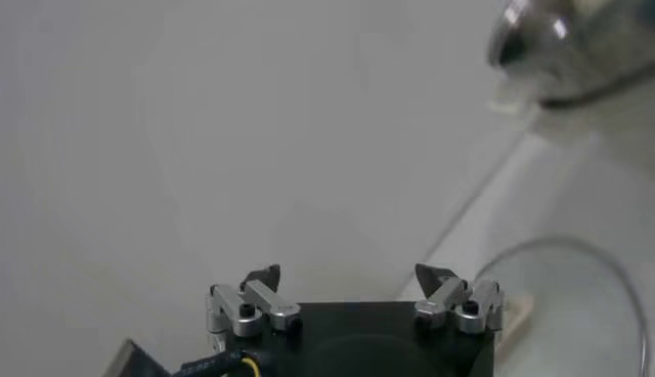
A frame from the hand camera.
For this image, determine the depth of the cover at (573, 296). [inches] The cover at (573, 296) sits about 15.3 in away.
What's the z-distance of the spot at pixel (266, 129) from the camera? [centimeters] I'd estimate 72.3 cm.
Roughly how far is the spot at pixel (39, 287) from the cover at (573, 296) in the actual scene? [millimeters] They're about 1130 mm apart.
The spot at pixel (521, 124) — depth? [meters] About 0.697 m.
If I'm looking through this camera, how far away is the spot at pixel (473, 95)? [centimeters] It's 68.6 cm away.
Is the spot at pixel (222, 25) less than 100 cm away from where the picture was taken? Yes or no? yes
